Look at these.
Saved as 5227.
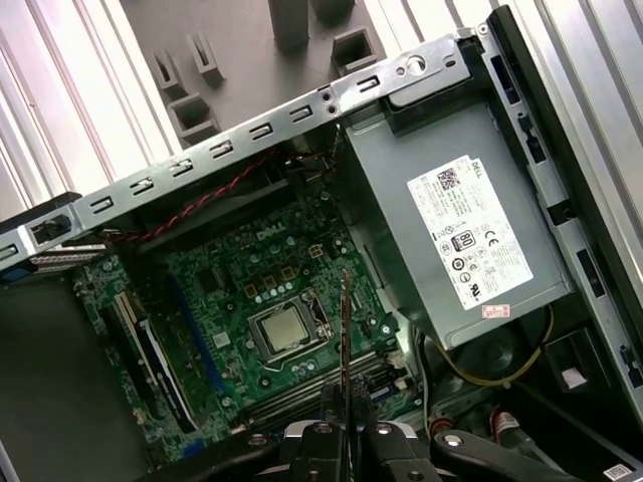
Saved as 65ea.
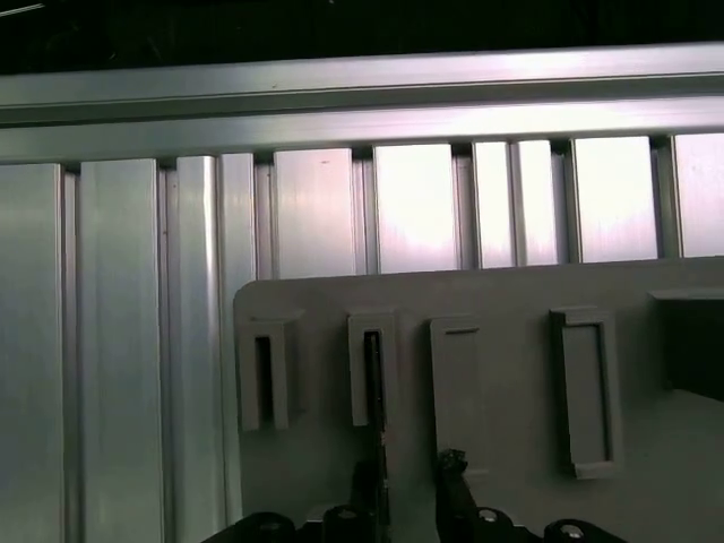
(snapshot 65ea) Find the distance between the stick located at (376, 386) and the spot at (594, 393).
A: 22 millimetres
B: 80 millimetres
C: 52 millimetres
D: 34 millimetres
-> B
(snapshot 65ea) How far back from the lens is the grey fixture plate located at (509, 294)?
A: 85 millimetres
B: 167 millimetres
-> B
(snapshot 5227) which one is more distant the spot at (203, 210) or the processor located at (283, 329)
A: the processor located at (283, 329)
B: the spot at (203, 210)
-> A
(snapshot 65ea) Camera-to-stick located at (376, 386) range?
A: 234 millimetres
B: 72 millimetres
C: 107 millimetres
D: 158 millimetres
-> D
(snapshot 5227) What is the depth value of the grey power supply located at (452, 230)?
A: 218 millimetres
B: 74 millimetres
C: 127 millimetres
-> A
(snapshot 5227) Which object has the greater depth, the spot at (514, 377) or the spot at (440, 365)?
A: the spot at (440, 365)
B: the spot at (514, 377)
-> A
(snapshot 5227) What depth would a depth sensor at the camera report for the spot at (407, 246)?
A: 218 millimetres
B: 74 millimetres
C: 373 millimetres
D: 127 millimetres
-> A
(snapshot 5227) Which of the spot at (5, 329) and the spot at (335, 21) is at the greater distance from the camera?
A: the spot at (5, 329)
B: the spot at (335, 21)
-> B
